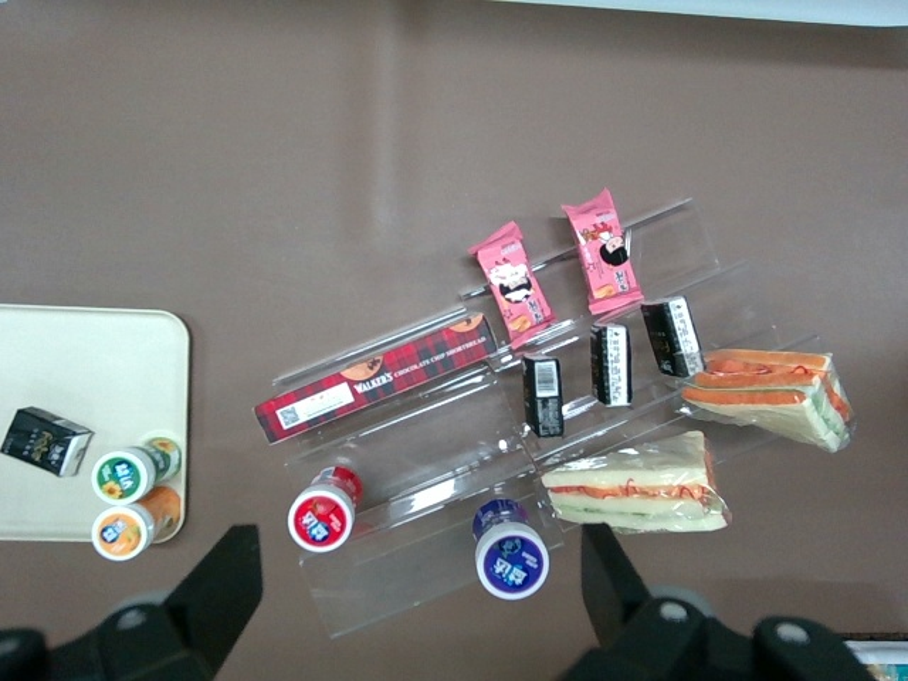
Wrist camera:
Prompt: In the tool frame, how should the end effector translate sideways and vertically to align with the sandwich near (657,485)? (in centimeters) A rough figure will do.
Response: You'd move 16 centimeters right and 9 centimeters down.

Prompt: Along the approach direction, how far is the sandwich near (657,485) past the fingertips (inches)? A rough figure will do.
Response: 10 inches more.

